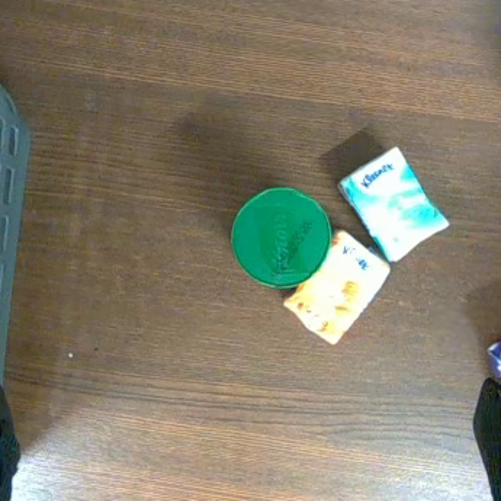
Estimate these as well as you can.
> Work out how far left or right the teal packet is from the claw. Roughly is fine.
Right by 103 millimetres
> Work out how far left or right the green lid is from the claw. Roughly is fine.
Right by 23 millimetres
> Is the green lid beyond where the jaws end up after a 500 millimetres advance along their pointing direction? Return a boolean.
False
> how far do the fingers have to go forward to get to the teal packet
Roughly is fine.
270 millimetres
